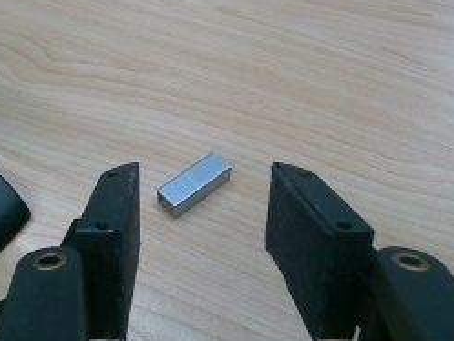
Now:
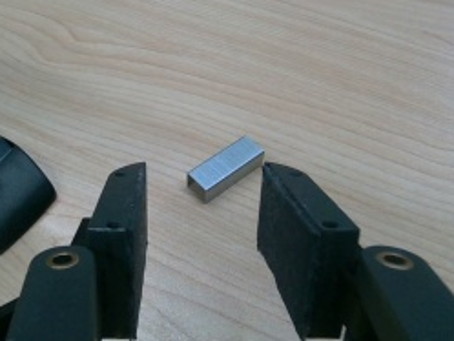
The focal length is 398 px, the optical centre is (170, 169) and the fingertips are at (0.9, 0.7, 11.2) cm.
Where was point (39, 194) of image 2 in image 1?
[13, 213]
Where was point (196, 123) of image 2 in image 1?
[166, 140]
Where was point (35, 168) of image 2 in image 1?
[9, 188]
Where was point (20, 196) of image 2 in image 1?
out of view
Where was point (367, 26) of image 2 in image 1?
[331, 43]
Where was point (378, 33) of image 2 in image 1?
[341, 50]
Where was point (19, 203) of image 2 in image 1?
out of view
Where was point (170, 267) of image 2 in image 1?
[141, 281]
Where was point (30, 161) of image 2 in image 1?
[3, 181]
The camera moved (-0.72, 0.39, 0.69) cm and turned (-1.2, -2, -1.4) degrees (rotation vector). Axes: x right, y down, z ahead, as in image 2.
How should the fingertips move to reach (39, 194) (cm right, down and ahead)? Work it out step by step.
Same point in image 1: (13, 213)
Lens distortion: small
Corrected for the turn = (13, 213) rotated by (1.2, 2, 1.4) degrees = (28, 200)
Disparity in x = 28 - 39 = -11 px
Pixels from centre = 28 - 170 = -142 px
Depth = (focal length * move right - pixels from centre * move ahead) / disparity = (398 * (-0.72) - (-142) * 0.69) / (-11) = (-286.56 - (-97.98)) / (-11) = -188.58 / (-11) = 17.1 cm
Right of the camera = (x - centre x) * depth / focal length = (39 - 170) * 17.1 / 398 = -5.6 cm
Down from the camera = (y - centre y) * depth / focal length = (194 - 169) * 17.1 / 398 = 1.1 cm
From the fingertips = (right, down, depth) - fingertips = (-5.6, 1.1, 17.1) - (0.9, 0.7, 11.2) = (-6.5, 0.4, 5.9) cm
Would the fingertips close on that exact spot? no
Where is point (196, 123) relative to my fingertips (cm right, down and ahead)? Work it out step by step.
Same point in image 1: (166, 140)
Lens distortion: small
Corrected for the turn = (166, 140) rotated by (1.2, 2, 1.4) degrees = (181, 132)
Disparity in x = 181 - 196 = -15 px
Pixels from centre = 181 - 170 = 11 px
Depth = (focal length * move right - pixels from centre * move ahead) / disparity = (398 * (-0.72) - 11 * 0.69) / (-15) = (-286.56 - 7.59) / (-15) = -294.15 / (-15) = 19.6 cm
Right of the camera = (x - centre x) * depth / focal length = (196 - 170) * 19.6 / 398 = 1.3 cm
Down from the camera = (y - centre y) * depth / focal length = (123 - 169) * 19.6 / 398 = -2.3 cm
From the fingertips = (right, down, depth) - fingertips = (1.3, -2.3, 19.6) - (0.9, 0.7, 11.2) = (0.4, -3.0, 8.4) cm
Would the fingertips close on that exact spot? no
